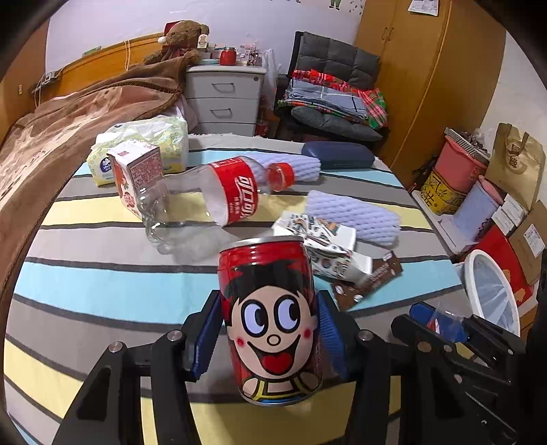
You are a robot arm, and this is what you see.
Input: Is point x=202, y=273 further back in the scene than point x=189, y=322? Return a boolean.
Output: true
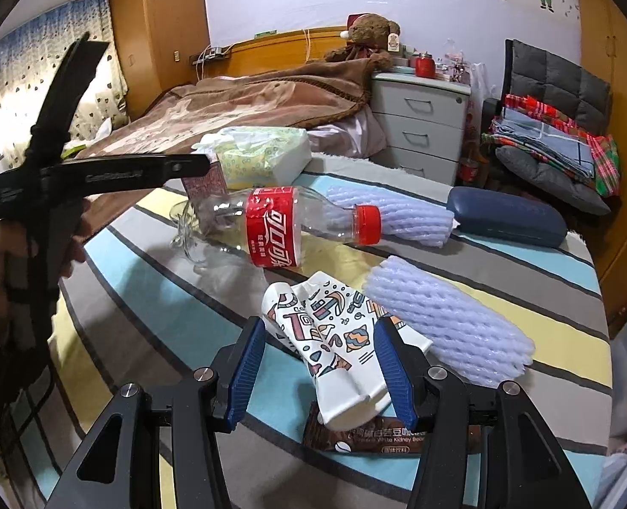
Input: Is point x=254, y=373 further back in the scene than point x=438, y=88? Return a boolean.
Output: false
